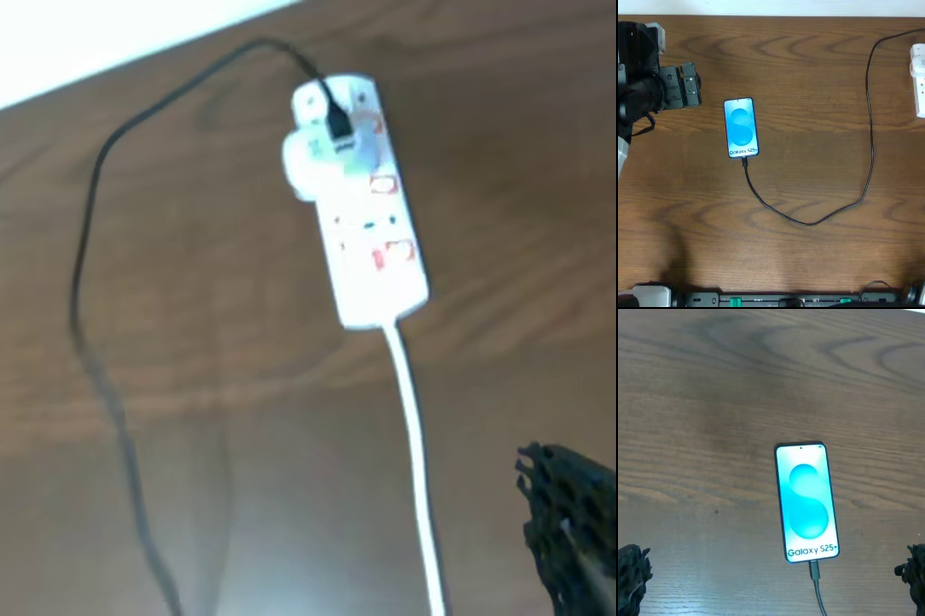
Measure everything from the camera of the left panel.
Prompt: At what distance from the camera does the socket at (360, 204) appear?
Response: Approx. 42.0 centimeters.

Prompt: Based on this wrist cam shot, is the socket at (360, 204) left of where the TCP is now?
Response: No.

